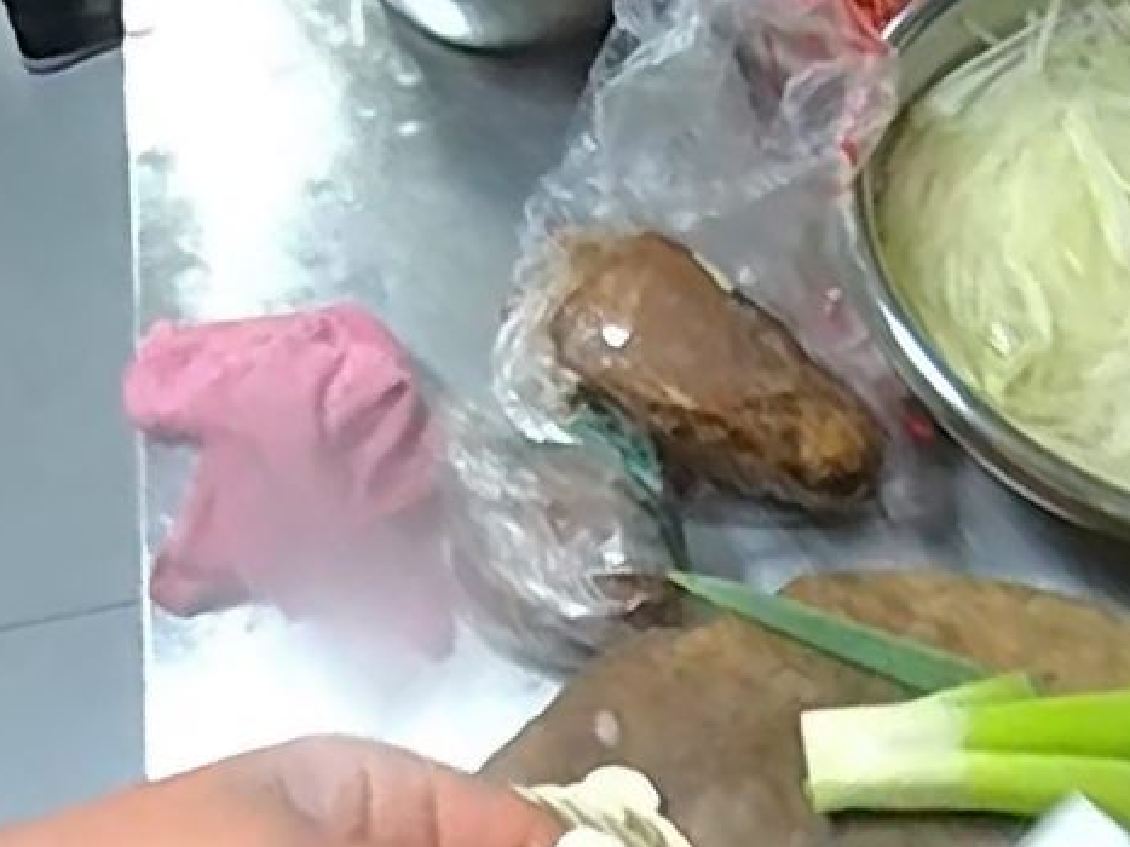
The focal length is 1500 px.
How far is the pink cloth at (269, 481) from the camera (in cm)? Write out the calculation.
Opposite edges: (350, 306), (350, 625)
Physical size: about 12.5 cm
Size in pixels = 625 - 306 = 319 px
Distance = focal length * physical size / size in pixels = 1500 * 12.5 / 319 = 58.8 cm
